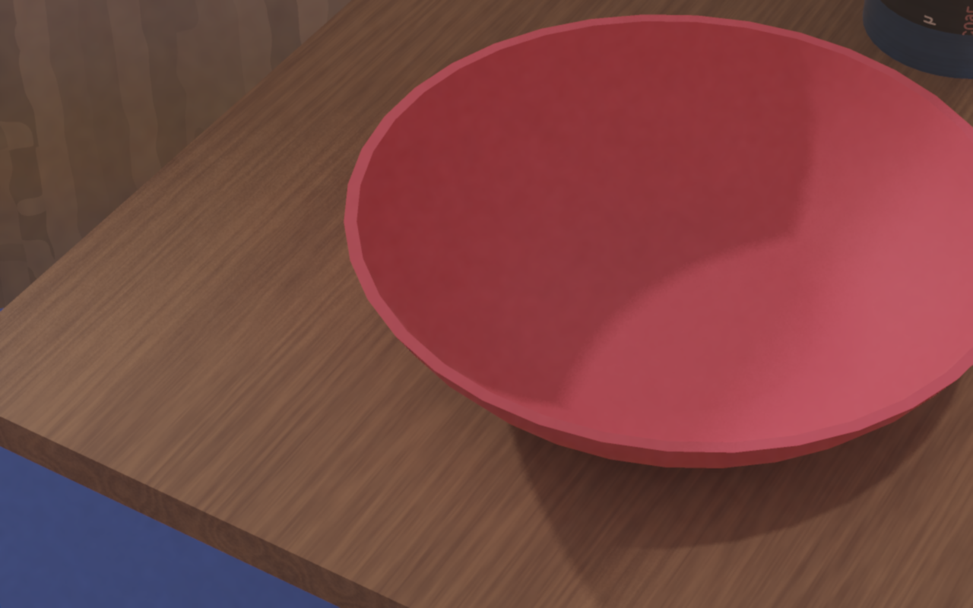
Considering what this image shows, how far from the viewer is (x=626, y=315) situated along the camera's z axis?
1.773 feet

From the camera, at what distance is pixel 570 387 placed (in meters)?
0.52

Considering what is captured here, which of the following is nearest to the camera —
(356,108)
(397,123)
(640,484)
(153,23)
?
(640,484)

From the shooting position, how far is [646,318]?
540 mm

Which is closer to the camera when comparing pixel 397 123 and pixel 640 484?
pixel 640 484

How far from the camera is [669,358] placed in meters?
0.53

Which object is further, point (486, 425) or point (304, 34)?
point (304, 34)

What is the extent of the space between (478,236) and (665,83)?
6.9 centimetres

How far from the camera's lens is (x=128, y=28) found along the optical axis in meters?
1.07

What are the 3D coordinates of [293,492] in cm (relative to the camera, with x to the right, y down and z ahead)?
(-4.4, 4.3, 50.1)

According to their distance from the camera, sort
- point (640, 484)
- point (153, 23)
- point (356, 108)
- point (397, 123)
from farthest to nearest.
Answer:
point (153, 23)
point (356, 108)
point (397, 123)
point (640, 484)

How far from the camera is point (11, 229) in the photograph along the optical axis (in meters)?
1.14

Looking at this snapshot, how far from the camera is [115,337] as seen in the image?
54.0cm

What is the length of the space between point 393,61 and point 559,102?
71 mm

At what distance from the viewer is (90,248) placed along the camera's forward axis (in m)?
0.56

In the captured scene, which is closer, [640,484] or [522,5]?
[640,484]

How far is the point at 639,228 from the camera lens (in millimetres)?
565

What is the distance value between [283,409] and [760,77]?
15.7 centimetres

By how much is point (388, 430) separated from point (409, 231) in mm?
52

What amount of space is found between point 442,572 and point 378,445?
1.66 inches

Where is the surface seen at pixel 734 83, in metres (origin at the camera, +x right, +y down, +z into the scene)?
(0.066, -0.058, 0.576)

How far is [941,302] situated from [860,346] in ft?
0.07

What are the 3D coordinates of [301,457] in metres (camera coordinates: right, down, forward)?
(-0.043, 0.036, 0.510)
